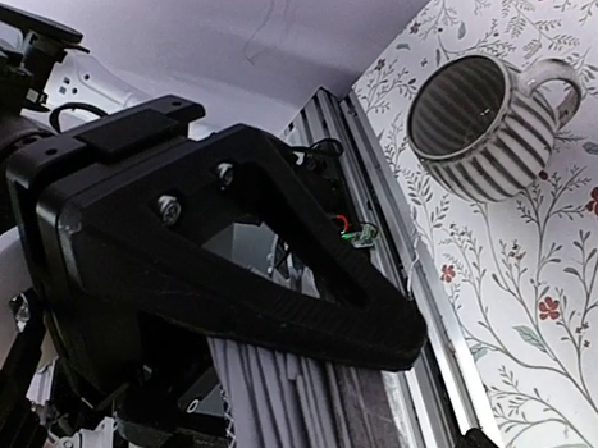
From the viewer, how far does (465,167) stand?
0.26 metres

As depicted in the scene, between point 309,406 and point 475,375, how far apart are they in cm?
23.3

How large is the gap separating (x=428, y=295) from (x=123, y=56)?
0.51 m

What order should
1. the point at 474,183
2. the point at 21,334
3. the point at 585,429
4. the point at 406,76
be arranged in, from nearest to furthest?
the point at 21,334 < the point at 585,429 < the point at 474,183 < the point at 406,76

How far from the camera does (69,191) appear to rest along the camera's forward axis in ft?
0.28

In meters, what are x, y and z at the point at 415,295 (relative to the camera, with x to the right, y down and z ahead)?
(0.095, 0.058, 0.343)

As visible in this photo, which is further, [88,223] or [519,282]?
[519,282]

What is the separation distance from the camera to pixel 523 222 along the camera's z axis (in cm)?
28.0

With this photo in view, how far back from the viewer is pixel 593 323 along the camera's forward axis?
0.698ft

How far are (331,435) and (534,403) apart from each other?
21.6cm

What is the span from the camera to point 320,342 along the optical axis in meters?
0.09

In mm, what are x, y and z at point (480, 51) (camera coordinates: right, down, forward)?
(172, -166, 371)

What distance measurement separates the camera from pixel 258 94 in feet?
2.03

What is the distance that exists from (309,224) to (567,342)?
20.9cm

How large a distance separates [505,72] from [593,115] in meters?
0.08

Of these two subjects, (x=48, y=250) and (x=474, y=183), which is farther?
(x=474, y=183)

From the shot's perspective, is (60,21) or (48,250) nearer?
(48,250)

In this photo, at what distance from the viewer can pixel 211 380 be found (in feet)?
0.47

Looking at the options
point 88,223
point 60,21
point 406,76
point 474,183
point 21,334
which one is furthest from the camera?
point 60,21

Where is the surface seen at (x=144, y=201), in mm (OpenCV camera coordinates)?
(-33, -5, 90)

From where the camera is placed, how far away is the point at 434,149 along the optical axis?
0.925ft

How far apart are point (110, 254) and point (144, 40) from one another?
55.0 centimetres

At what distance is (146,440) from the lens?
0.406ft
